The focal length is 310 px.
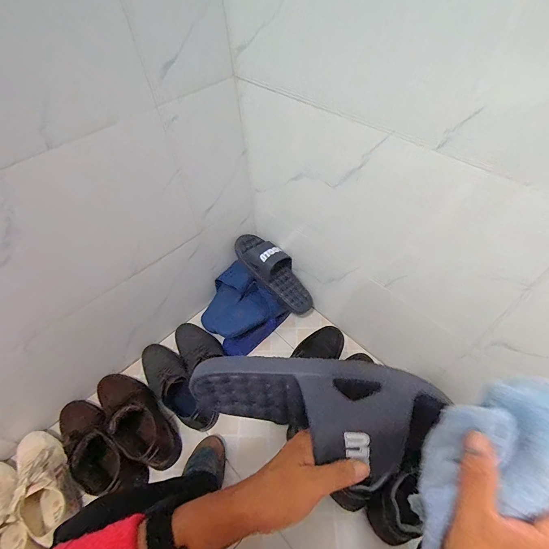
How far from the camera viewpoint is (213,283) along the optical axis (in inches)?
35.96

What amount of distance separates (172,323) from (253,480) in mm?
695

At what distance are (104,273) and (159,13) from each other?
48.2 centimetres

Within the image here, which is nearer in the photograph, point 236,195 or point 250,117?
point 250,117

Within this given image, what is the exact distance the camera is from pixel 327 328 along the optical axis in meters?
0.859

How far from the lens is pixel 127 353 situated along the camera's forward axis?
0.852 m

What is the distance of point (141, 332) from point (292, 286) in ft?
1.405

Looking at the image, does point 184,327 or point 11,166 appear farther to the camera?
point 184,327

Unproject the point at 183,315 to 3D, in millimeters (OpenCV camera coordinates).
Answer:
(-266, 121, 911)

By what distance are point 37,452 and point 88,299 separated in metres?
0.393

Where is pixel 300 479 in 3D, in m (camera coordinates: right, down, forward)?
(0.021, 0.167, 0.253)

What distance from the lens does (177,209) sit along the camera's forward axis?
70.8cm

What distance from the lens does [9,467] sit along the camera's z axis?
772mm

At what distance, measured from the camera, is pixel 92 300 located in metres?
0.685

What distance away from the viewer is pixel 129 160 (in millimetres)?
561

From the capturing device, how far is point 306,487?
0.250m

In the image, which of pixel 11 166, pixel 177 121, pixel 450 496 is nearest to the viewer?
pixel 450 496

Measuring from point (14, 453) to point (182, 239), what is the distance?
2.282 ft

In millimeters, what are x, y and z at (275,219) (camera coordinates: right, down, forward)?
(3, -151, 859)

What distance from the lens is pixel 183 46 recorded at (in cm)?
51.8

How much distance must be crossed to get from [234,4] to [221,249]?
1.710 ft

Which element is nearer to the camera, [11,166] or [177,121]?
[11,166]

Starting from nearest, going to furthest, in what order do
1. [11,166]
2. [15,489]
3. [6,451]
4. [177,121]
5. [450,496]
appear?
[450,496] → [11,166] → [177,121] → [15,489] → [6,451]
